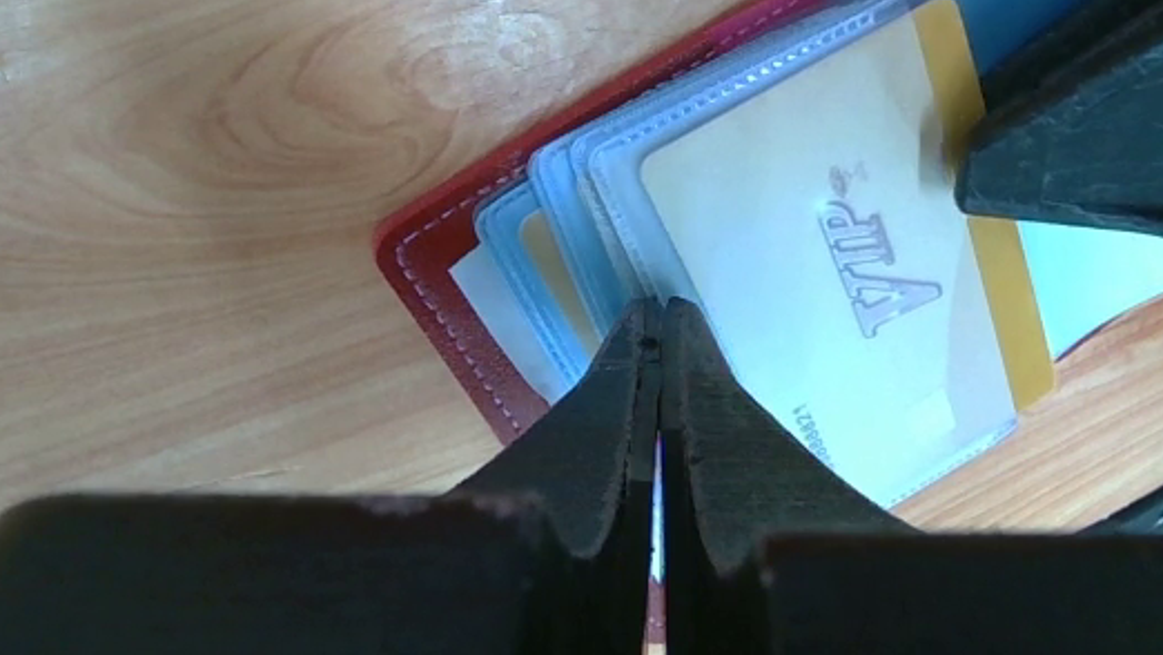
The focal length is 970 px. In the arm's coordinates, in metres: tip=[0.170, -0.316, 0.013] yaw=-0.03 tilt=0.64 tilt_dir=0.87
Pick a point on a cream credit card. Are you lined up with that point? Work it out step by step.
Cream credit card: at (867, 301)
Going straight down, the gripper lands at: (631, 290)
Offset right in the image: about 0.035 m
Offset up in the image: about -0.001 m
Image right, in the arm's axes = (cos(yaw), sin(yaw)) = (cos(-0.03), sin(-0.03)) = (1.000, -0.030)
Image up, in the arm's axes = (-sin(yaw), cos(yaw)) = (0.030, 1.000)
Move = offset right * image right + offset up * image up = 0.035 * (1.000, -0.030) + (-0.001) * (0.030, 1.000) = (0.035, -0.002) m
New position = tip + move = (0.170, -0.316) + (0.035, -0.002) = (0.205, -0.318) m
Length of the move = sqrt(0.035^2 + (-0.002)^2) = 0.035 m
Lined up (within 0.02 m)? 0.035 >= 0.02, so no
